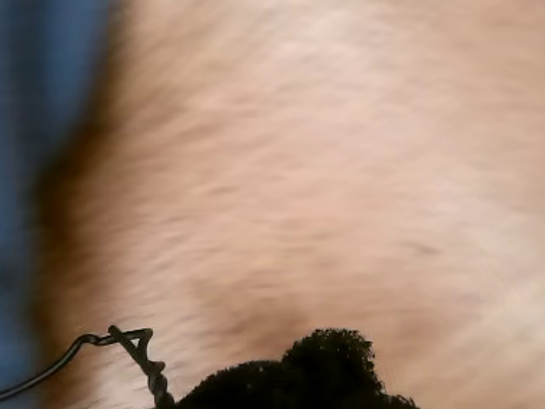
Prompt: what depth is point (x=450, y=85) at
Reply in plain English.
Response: Roughly 3.9 inches.

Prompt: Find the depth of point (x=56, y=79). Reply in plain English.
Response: The depth is 4.0 inches.

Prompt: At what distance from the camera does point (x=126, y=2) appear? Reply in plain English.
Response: About 4.0 inches from the camera.

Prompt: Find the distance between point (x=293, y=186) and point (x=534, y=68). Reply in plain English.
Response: 2.0 inches

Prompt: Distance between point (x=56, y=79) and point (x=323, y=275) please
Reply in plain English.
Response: Around 2.7 inches, point to point.

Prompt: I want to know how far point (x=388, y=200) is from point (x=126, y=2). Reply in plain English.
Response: It's about 2.7 inches.

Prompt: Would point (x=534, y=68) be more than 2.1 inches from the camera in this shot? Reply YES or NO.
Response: YES

